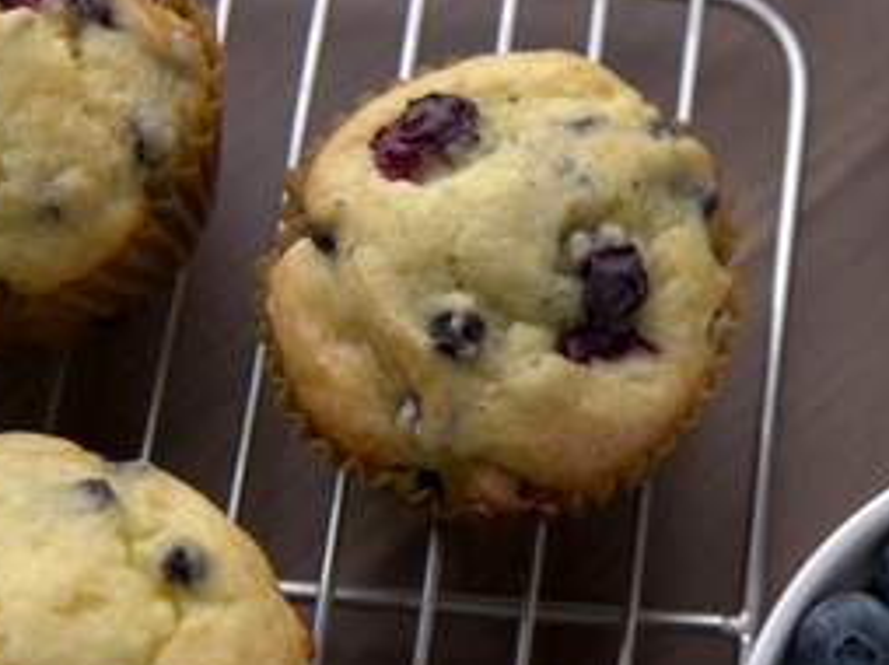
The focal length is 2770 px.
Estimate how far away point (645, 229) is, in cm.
34.0
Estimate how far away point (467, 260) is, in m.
0.33
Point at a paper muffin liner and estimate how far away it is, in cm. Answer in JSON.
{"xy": [477, 477], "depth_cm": 33.5}
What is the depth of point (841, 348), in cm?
37.3
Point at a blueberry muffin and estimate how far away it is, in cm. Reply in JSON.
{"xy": [502, 288], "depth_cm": 33.1}
